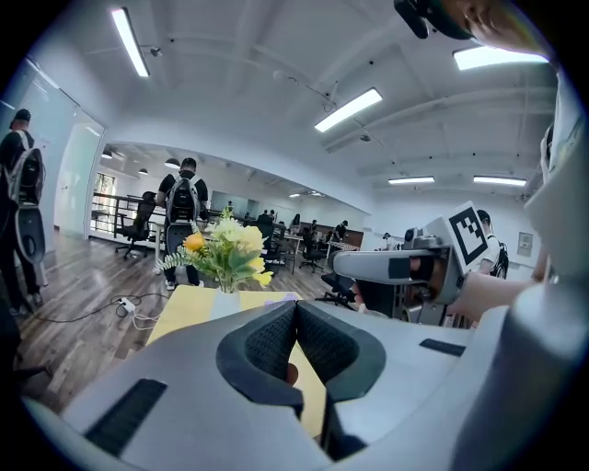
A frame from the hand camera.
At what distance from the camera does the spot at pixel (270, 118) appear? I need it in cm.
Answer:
That's 309.3 centimetres.
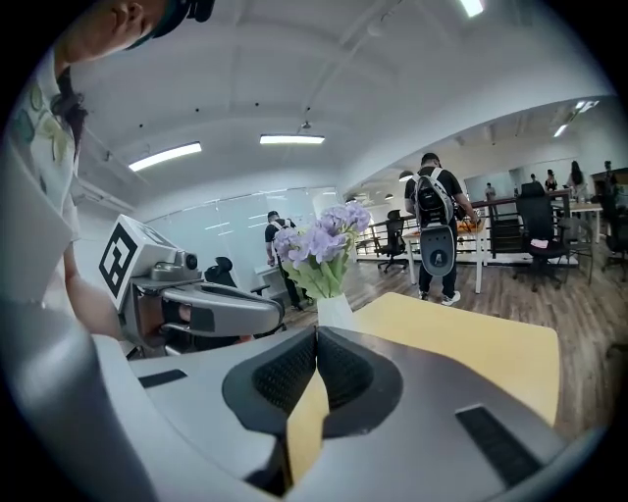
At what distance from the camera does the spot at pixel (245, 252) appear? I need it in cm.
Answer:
That's 334.5 centimetres.
